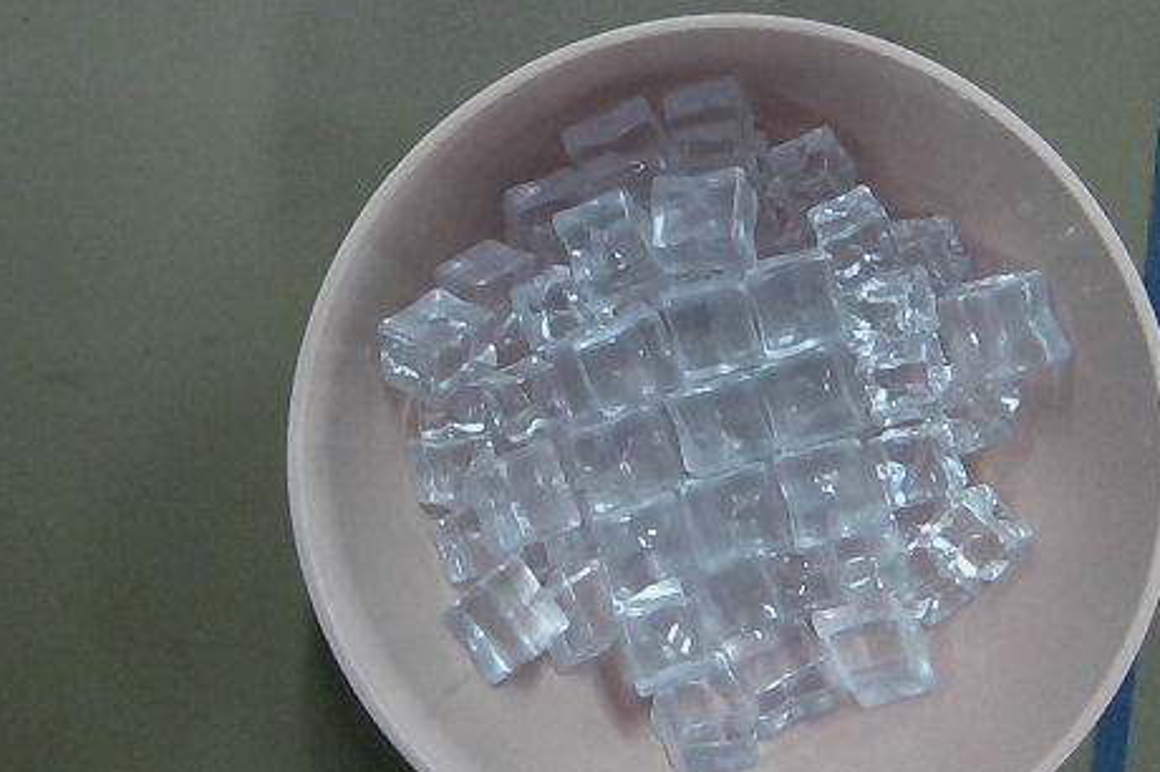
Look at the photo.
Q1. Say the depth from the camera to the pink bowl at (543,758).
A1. The depth is 301 mm.

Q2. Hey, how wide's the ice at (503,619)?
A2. It measures about 26 mm.

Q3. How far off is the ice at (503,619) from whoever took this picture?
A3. 316 mm, roughly.

